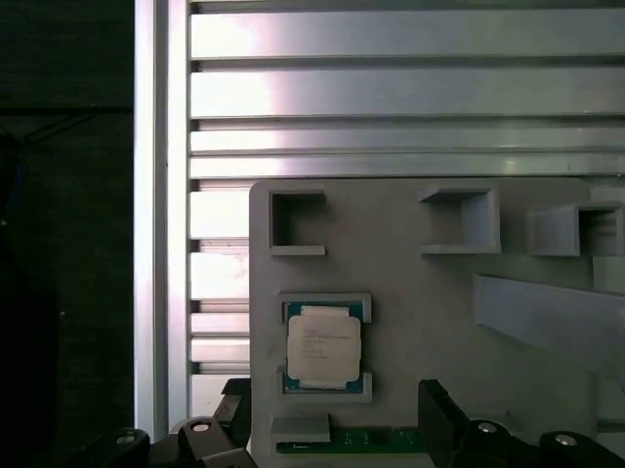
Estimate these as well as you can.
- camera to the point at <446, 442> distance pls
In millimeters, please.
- Its depth is about 110 millimeters.
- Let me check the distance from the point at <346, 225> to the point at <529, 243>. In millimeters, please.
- Looks like 116 millimeters.
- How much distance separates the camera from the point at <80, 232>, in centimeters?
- It's 110.0 centimeters away.
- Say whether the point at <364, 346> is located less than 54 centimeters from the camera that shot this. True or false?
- True
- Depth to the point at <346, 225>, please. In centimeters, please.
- Maybe 24.7 centimeters.
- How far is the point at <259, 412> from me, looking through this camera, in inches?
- 9.5 inches from the camera.
